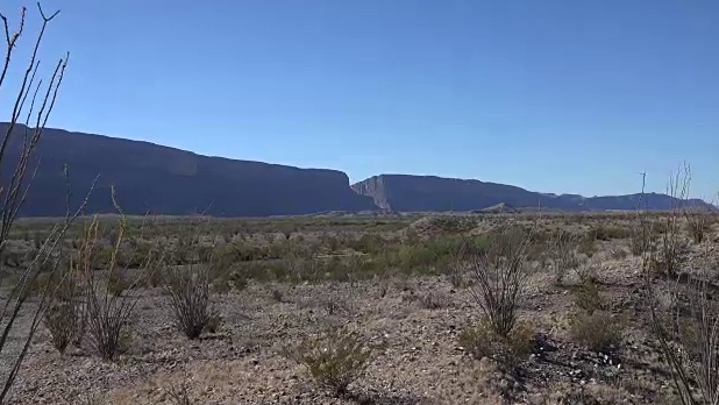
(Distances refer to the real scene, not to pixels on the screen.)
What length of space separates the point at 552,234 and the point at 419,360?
23.3 metres

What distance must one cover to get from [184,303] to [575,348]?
706 centimetres

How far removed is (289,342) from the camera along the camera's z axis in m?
12.6

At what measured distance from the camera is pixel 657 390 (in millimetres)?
9953

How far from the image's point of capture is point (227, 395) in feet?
29.5

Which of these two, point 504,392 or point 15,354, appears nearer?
point 504,392

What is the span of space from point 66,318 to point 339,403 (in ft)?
21.2

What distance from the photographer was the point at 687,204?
36.3ft

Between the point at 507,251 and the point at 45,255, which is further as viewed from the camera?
the point at 507,251

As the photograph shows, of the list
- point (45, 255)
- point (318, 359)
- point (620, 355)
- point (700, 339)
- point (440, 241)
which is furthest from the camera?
point (440, 241)

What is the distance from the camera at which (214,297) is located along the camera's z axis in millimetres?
20336

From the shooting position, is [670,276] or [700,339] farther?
[670,276]

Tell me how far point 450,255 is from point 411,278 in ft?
10.7

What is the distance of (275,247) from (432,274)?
17.3 meters

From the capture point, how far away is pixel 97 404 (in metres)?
8.39

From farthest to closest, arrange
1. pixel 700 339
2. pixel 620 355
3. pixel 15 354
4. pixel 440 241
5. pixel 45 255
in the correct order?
pixel 440 241 > pixel 15 354 > pixel 620 355 > pixel 700 339 > pixel 45 255

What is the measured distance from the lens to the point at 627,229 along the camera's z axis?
3415cm

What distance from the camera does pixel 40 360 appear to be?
12515 mm

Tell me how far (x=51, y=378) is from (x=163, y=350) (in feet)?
7.02

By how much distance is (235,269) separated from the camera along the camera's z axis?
2721cm

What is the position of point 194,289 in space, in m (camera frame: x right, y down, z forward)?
(-3.02, 1.59, 13.88)

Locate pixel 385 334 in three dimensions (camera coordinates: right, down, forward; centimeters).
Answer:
(43, 217, 1245)

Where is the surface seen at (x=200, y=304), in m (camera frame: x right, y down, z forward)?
(-2.93, 1.88, 13.96)
